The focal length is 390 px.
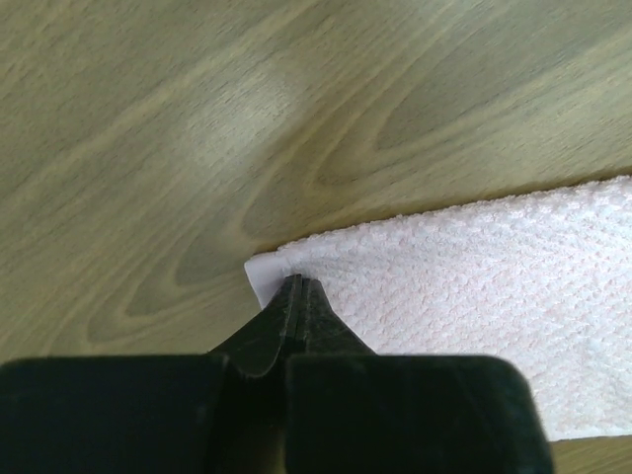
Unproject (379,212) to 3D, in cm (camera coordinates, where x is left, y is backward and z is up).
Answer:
(-2.2, -14.1, 1.1)

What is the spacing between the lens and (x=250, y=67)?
0.404ft

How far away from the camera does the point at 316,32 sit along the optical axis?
119mm

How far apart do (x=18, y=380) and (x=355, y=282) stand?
4.87 inches

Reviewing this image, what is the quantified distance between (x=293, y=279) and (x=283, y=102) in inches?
2.40

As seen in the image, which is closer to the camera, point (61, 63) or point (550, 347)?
point (61, 63)

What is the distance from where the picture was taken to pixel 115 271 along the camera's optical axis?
152 mm

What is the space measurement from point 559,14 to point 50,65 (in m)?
0.160

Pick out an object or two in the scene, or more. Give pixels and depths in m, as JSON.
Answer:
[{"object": "towel", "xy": [474, 286], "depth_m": 0.149}]

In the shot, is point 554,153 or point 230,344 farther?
point 554,153

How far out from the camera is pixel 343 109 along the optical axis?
127 mm

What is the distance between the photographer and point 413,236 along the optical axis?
14.0 cm

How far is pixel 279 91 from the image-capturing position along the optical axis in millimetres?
126

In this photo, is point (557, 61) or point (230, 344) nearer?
point (230, 344)

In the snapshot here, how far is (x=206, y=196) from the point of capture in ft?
0.458

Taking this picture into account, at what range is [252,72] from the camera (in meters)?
0.124

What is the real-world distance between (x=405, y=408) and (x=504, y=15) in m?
0.128

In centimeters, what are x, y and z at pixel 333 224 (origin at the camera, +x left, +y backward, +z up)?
(-0.5, -14.3, 0.7)
